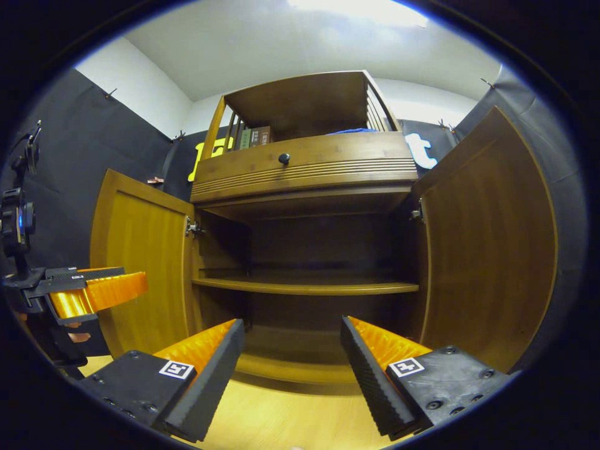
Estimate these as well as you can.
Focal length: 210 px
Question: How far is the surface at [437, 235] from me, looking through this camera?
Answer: 28.0 centimeters

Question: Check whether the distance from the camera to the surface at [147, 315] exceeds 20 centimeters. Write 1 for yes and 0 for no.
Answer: 1

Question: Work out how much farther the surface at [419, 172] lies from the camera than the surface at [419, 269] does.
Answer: 55.0 centimeters

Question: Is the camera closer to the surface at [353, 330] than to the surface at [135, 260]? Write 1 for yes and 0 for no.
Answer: 1

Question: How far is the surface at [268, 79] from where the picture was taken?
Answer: 161.9 centimeters

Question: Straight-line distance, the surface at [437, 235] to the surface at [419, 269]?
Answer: 9.9 centimeters

